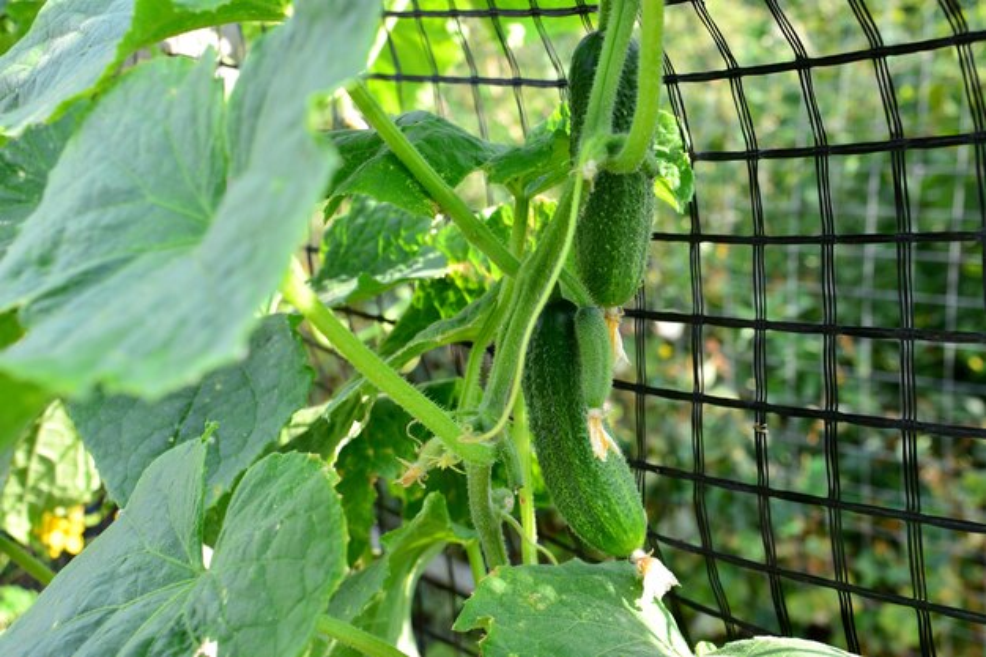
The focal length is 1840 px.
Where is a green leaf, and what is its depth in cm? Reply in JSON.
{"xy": [196, 407], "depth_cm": 75.5}
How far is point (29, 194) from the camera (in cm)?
72.9
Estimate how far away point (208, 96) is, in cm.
54.5
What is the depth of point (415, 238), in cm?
91.6
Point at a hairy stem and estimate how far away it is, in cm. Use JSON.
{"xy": [530, 306], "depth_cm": 67.4}
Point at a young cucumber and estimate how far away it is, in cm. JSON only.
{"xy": [610, 193], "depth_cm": 67.8}
